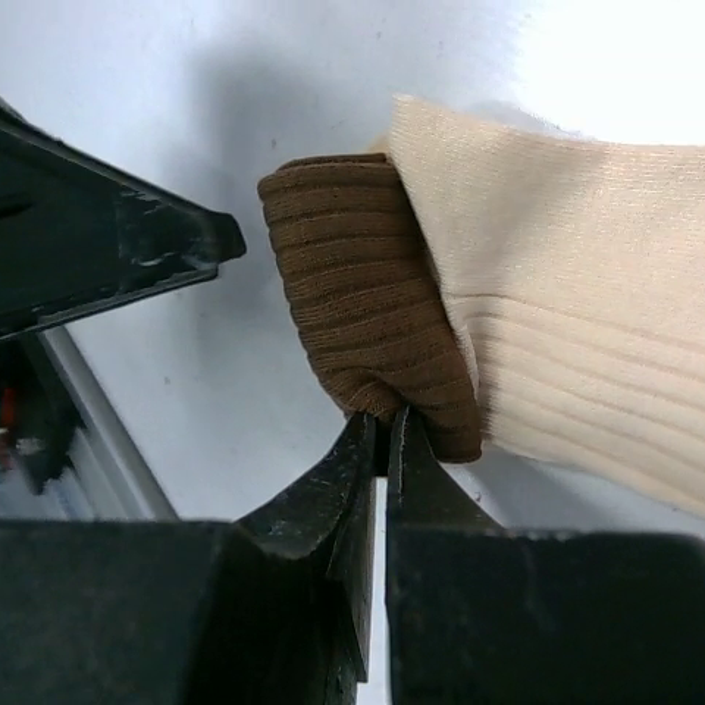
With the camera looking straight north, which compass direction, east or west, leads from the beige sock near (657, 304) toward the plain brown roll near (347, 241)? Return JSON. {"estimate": "west"}
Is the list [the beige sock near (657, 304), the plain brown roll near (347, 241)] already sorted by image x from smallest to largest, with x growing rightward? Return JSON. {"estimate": "no"}
